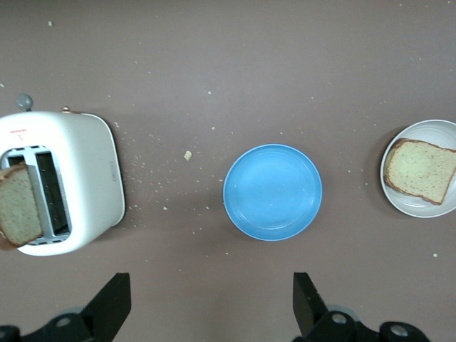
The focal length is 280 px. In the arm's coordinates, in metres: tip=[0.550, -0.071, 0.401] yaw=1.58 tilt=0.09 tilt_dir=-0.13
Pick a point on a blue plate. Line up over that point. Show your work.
Blue plate: pixel (273, 190)
Where the gripper would land: (227, 169)
Offset right in the image: about 0.094 m
Offset up in the image: about -0.046 m
Image right, in the arm's axes = (cos(yaw), sin(yaw)) = (cos(1.58), sin(1.58)) = (-0.009, 1.000)
Image up, in the arm's axes = (-sin(yaw), cos(yaw)) = (-1.000, -0.009)
Move = offset right * image right + offset up * image up = 0.094 * (-0.009, 1.000) + (-0.046) * (-1.000, -0.009) = (0.045, 0.094) m
New position = tip + move = (0.550, -0.071) + (0.045, 0.094) = (0.595, 0.023) m
Length of the move = sqrt(0.045^2 + 0.094^2) = 0.104 m
Already lined up (within 0.02 m)? 0.104 >= 0.02, so no
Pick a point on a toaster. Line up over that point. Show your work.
Toaster: pixel (67, 147)
Where the gripper would land: (227, 169)
Offset right in the image: about -0.231 m
Offset up in the image: about 0.062 m
Image right, in the arm's axes = (cos(yaw), sin(yaw)) = (cos(1.58), sin(1.58)) = (-0.009, 1.000)
Image up, in the arm's axes = (-sin(yaw), cos(yaw)) = (-1.000, -0.009)
Move = offset right * image right + offset up * image up = -0.231 * (-0.009, 1.000) + 0.062 * (-1.000, -0.009) = (-0.060, -0.232) m
New position = tip + move = (0.550, -0.071) + (-0.060, -0.232) = (0.490, -0.303) m
Length of the move = sqrt((-0.060)^2 + (-0.232)^2) = 0.240 m
Already lined up (within 0.02 m)? 0.240 >= 0.02, so no
